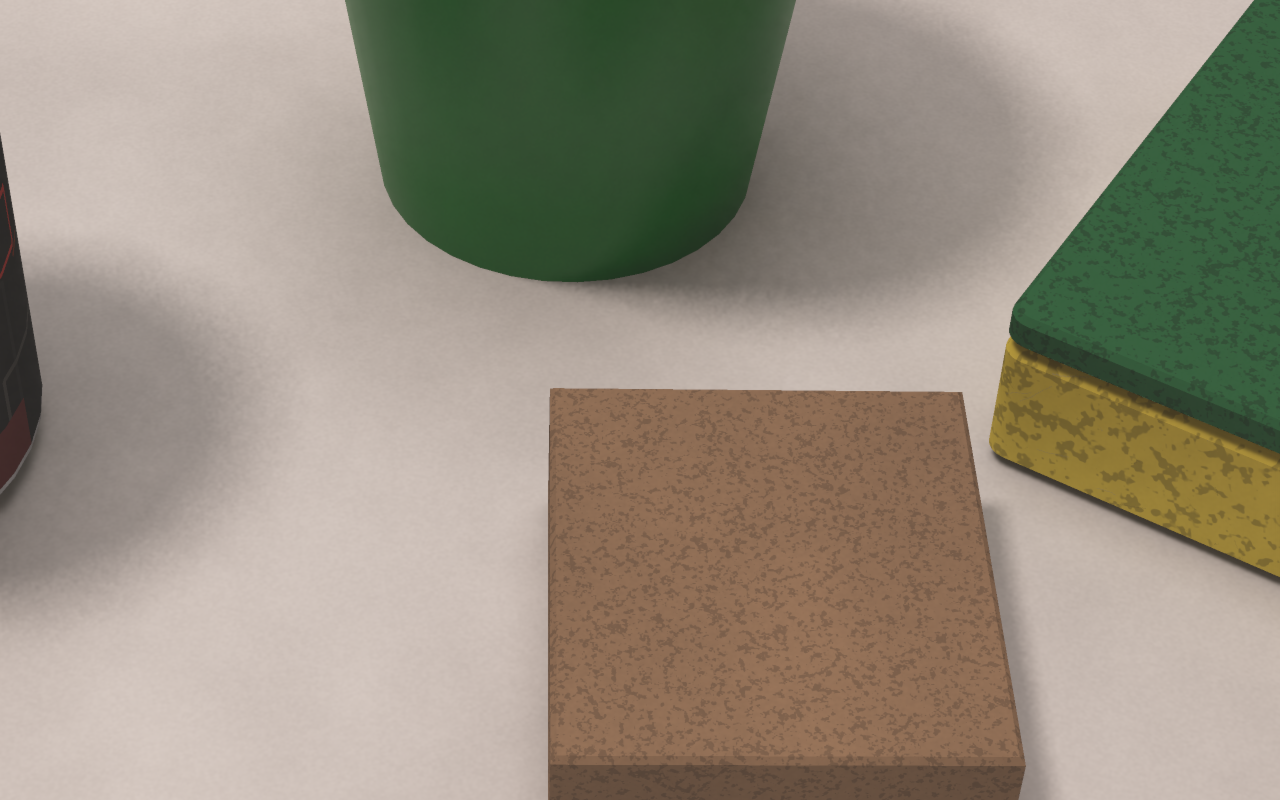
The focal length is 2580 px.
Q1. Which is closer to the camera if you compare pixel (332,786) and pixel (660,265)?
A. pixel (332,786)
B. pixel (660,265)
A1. A.

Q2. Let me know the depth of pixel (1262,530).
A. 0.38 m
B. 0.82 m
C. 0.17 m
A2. A.

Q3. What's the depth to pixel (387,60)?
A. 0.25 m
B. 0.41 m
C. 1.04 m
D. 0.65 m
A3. B.

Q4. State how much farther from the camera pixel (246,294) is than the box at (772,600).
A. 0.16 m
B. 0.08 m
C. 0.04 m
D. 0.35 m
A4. B.

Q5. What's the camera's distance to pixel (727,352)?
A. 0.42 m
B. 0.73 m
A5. A.

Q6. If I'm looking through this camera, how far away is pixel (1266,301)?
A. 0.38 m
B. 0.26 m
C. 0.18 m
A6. A.

